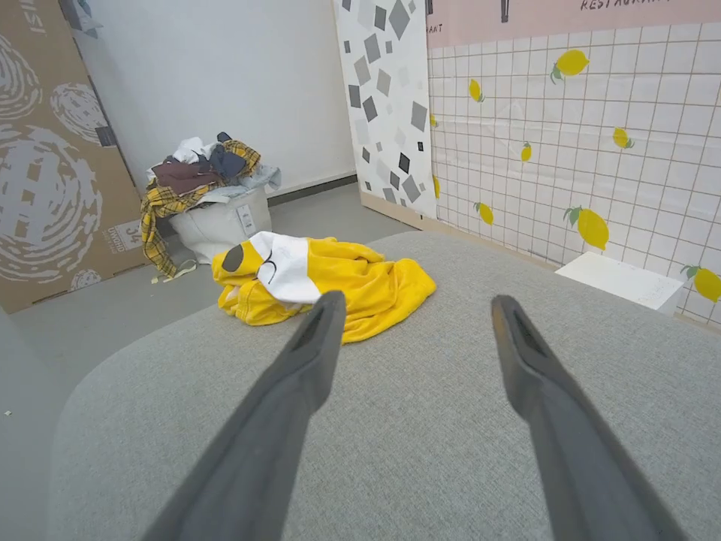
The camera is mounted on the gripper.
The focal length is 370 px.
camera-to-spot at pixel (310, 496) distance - 23.8 cm.
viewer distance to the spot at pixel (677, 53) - 57.6 cm.
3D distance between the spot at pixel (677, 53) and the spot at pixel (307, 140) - 162.7 cm.
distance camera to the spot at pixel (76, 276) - 146.9 cm.
